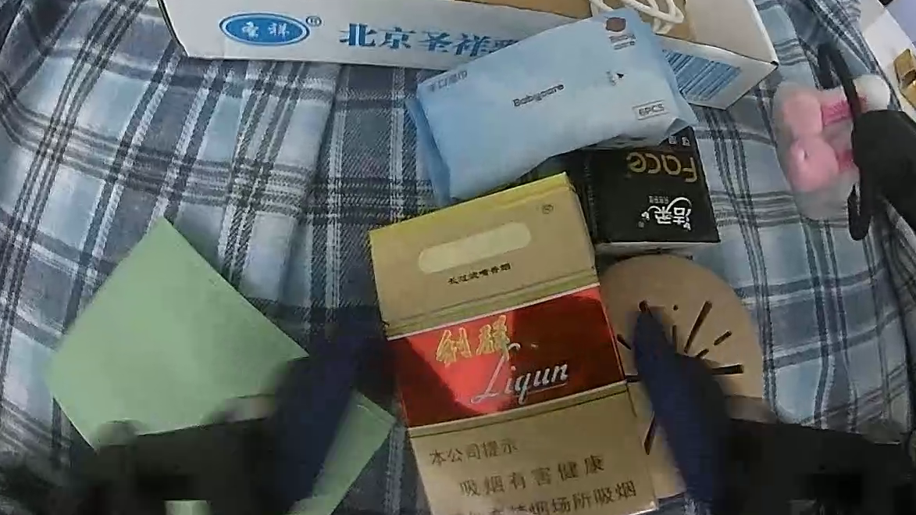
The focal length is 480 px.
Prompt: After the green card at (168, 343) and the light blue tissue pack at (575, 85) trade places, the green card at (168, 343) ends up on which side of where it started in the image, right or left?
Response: right

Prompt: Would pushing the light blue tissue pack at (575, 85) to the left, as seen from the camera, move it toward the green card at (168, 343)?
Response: yes

